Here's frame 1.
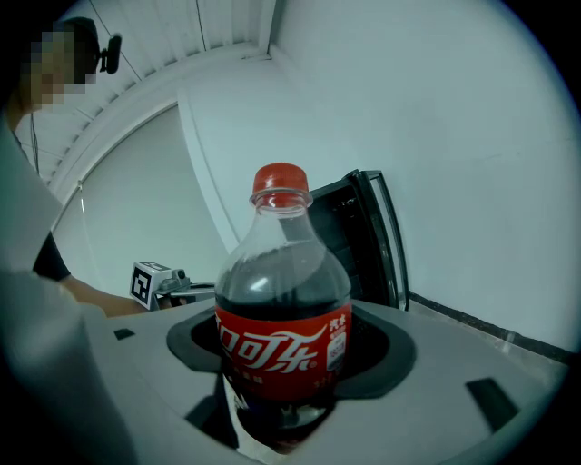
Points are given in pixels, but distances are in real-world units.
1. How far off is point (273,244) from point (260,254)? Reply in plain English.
Around 11 mm.
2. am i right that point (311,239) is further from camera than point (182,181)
nope
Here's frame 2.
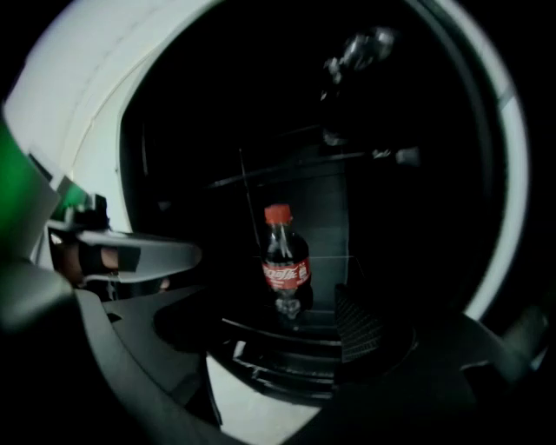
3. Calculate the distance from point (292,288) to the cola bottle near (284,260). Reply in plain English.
Just about 40 mm.
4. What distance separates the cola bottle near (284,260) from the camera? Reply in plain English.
Approximately 144 mm.
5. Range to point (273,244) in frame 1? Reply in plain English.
Looks like 96 mm.
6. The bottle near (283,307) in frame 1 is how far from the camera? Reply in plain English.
77 mm.
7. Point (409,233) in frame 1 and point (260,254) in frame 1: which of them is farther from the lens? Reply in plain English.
Point (409,233) in frame 1, it's more distant.
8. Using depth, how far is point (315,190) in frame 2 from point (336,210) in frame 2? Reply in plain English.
It's about 72 mm.
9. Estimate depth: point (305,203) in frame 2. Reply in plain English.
I'd say 333 mm.
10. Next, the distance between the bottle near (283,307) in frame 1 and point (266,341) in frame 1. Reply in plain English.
My estimate is 24 mm.
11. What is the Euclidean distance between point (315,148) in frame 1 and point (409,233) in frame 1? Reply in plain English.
848 mm
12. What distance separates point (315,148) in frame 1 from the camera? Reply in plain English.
Estimated at 872 mm.
